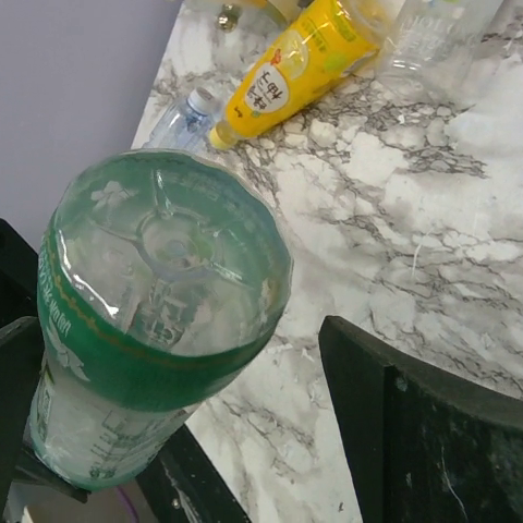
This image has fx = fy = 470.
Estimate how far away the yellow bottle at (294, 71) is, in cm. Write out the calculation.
Actual span: about 6.3 cm
Edges: (273, 44), (315, 98)
Span in the image = sqrt((315 - 273)^2 + (98 - 44)^2) = 68 px
Depth = focal length * actual span / span in the image = 470 * 6.3 / 68 = 43.5 cm
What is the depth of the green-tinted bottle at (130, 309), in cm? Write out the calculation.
Actual span: about 5.5 cm
Edges: (48, 227), (213, 392)
Span in the image = sqrt((213 - 48)^2 + (392 - 227)^2) = 233 px
Depth = focal length * actual span / span in the image = 470 * 5.5 / 233 = 11.1 cm
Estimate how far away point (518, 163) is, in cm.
32.2
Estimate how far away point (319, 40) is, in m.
0.400
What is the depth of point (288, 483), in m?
0.437
